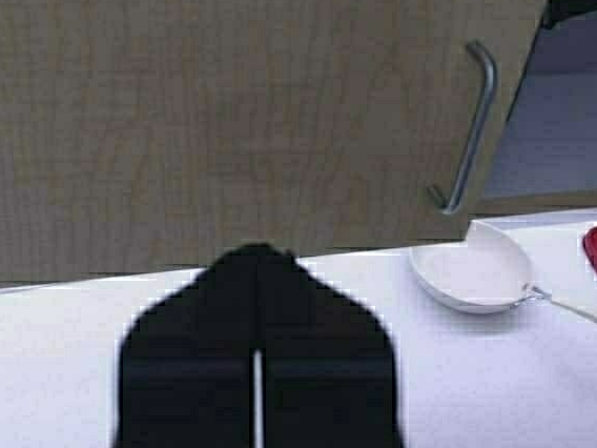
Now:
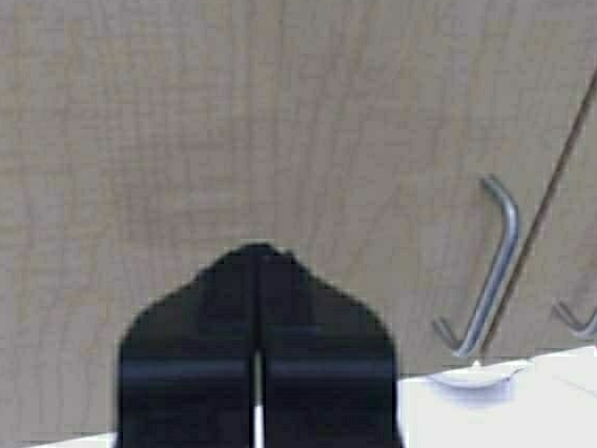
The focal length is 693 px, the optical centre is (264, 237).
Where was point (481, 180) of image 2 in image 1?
[467, 46]
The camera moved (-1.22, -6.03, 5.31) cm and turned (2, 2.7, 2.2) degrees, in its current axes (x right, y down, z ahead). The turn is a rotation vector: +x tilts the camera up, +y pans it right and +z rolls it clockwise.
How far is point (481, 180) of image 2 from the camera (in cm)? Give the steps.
Match in image 1: (467, 46)
Lens distortion: small
With the camera's turn undone = (467, 46) rotated by (-2, -2.7, -2.2) degrees = (424, 67)
Shift in y = 67 − 180 = -113 px
Pixels from centre = 67 − 237 = -170 px
Depth = (focal length × move down − pixels from centre × move ahead) / shift = (693 × (-6.03) − (-170) × 5.31) / (-113) = (-4178.79 − (-902.7)) / (-113) = -3276.09 / (-113) = 29.0 cm
